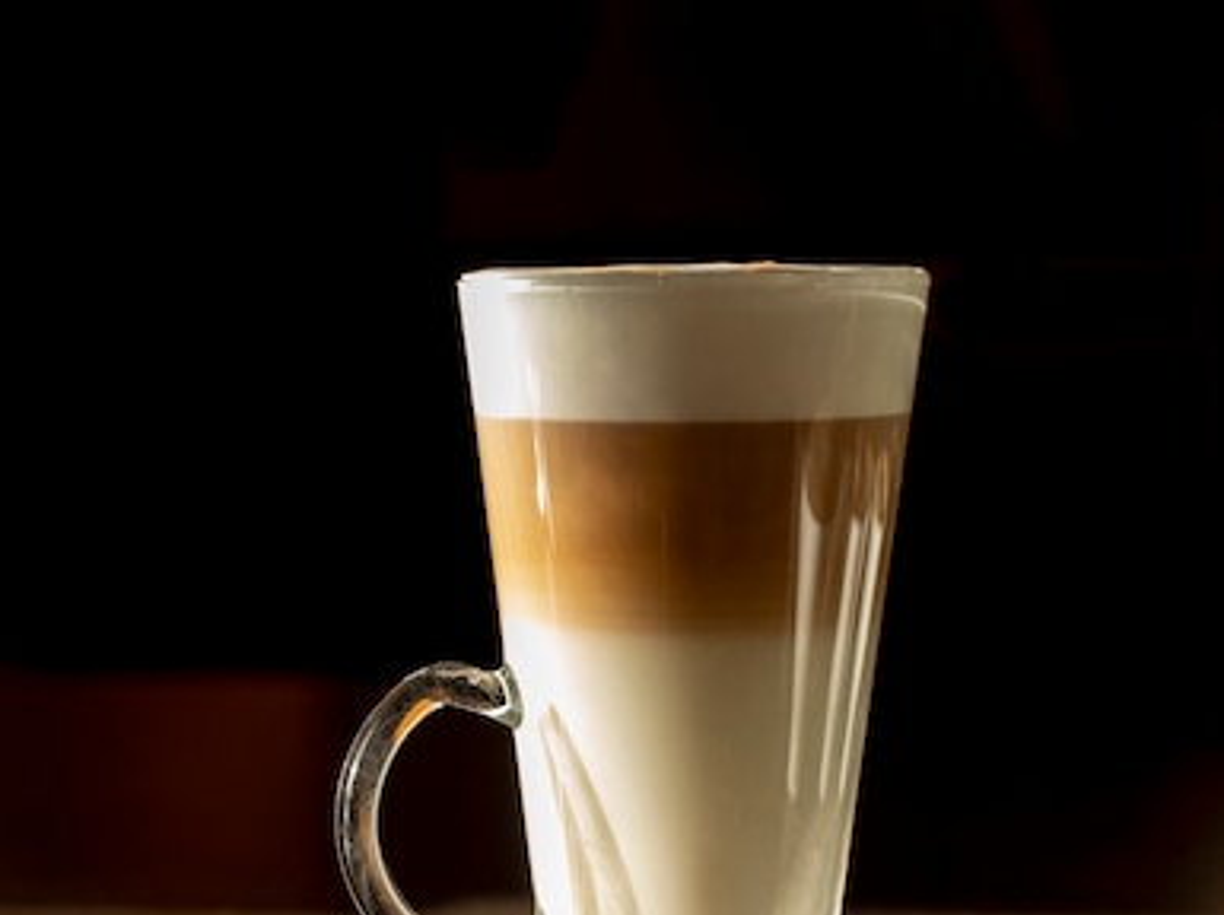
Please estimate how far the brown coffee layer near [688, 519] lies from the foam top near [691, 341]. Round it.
3 cm
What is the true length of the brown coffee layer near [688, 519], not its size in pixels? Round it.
6 cm
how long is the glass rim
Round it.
7 cm
